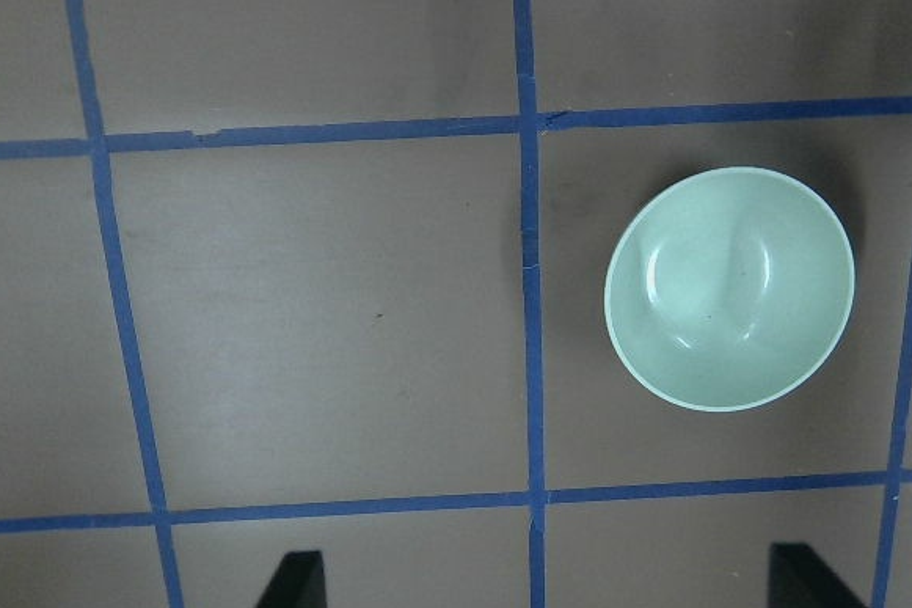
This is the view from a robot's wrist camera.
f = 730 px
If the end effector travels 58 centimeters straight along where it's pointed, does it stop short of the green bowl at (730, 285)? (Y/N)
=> N.
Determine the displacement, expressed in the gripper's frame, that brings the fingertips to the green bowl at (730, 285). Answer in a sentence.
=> It's 13.3 centimeters to the right, 3.5 centimeters up and 28.7 centimeters forward.
